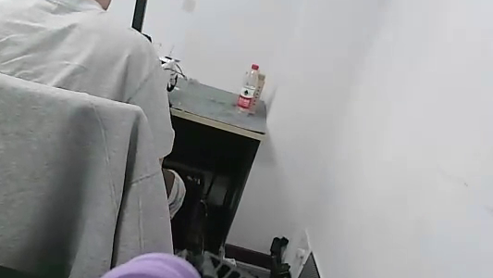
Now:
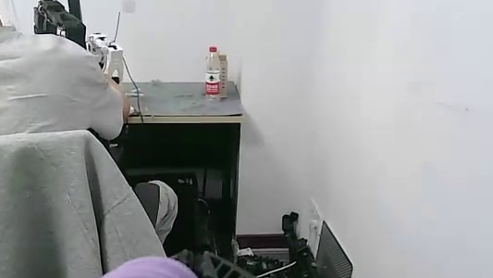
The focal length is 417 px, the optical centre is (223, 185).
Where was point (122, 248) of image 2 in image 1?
[138, 216]
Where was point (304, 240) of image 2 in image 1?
[288, 266]
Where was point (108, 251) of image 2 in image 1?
[125, 215]
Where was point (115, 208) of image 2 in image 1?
[143, 180]
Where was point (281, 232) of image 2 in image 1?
[268, 252]
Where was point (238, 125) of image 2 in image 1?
[257, 142]
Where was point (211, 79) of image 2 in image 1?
[245, 93]
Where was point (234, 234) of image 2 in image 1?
[224, 242]
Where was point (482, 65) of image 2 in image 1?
[488, 151]
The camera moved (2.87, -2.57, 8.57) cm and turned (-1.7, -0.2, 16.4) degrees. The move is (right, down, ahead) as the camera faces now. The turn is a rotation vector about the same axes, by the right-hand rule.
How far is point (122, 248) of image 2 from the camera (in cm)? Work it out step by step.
In image 1: (138, 216)
Lens distortion: small
With the camera's turn undone = (138, 216) rotated by (1.7, 0.2, -16.4) degrees = (150, 226)
Shift in x = 150 - 122 = 28 px
Pixels from centre = 150 - 223 = -73 px
Depth = (focal length * move right - pixels from centre * move ahead) / shift = (417 * 2.87 - (-73) * 8.57) / 28 = (1196.79 - (-625.61)) / 28 = 1822.4 / 28 = 65.1 cm
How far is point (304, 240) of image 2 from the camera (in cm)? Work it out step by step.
In image 1: (288, 266)
Lens distortion: small
With the camera's turn undone = (288, 266) rotated by (1.7, 0.2, -16.4) degrees = (308, 232)
Shift in y = 232 - 240 = -8 px, too small to triangulate
Depth by eye ≈ 172.4 cm
